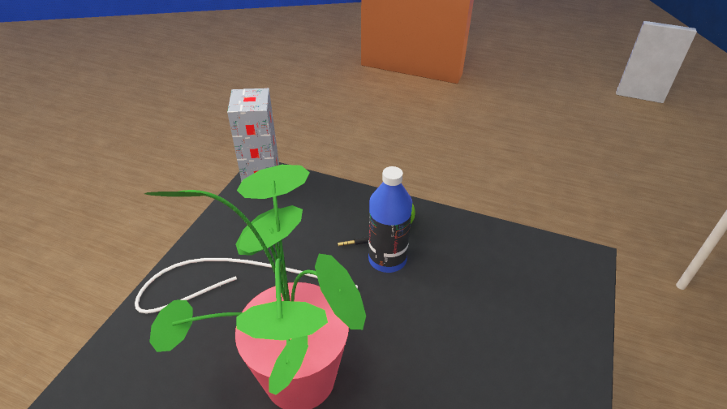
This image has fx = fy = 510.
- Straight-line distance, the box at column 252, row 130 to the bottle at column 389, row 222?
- 12.1 inches
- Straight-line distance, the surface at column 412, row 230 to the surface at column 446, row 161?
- 49.2 inches
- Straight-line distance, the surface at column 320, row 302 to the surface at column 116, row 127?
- 79.4 inches
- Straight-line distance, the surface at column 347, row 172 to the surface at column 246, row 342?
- 58.8 inches
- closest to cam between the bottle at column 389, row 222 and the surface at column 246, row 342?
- The surface at column 246, row 342
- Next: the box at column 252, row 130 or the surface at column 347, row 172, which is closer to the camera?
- The box at column 252, row 130
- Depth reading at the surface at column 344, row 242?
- 35.8 inches
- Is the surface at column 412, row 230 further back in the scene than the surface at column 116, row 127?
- No
